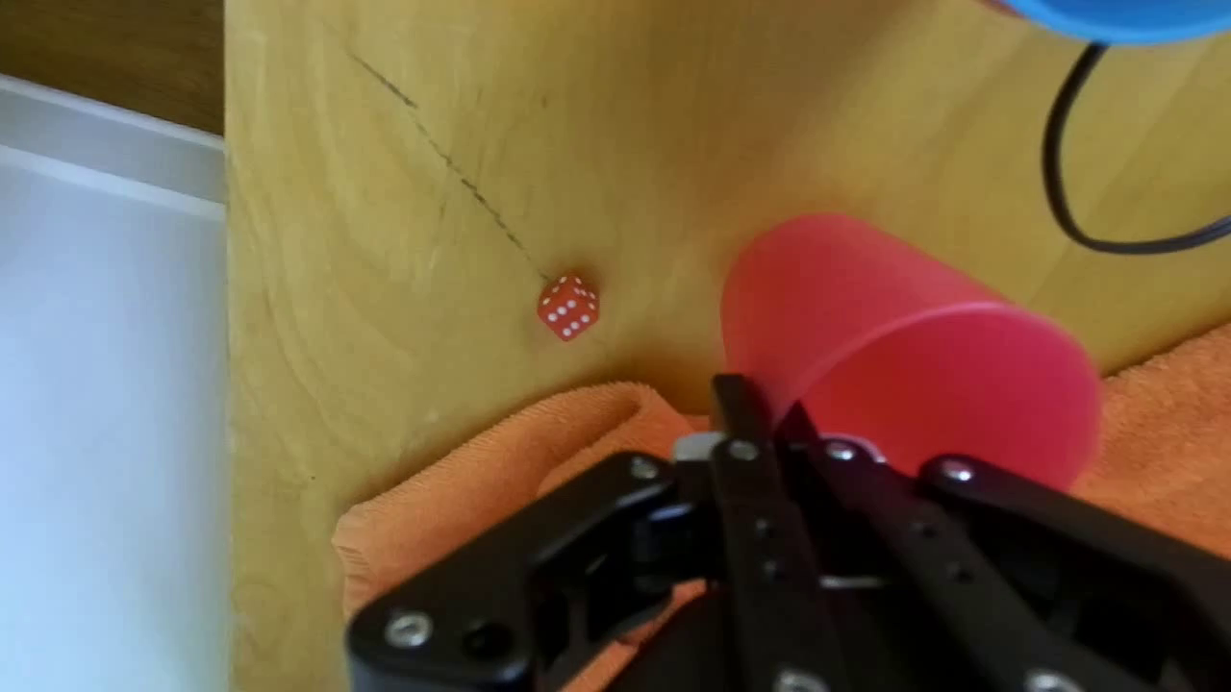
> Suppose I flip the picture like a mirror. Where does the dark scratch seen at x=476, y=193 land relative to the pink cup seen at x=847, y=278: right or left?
Right
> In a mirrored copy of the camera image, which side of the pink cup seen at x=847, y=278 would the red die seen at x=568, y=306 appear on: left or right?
Right
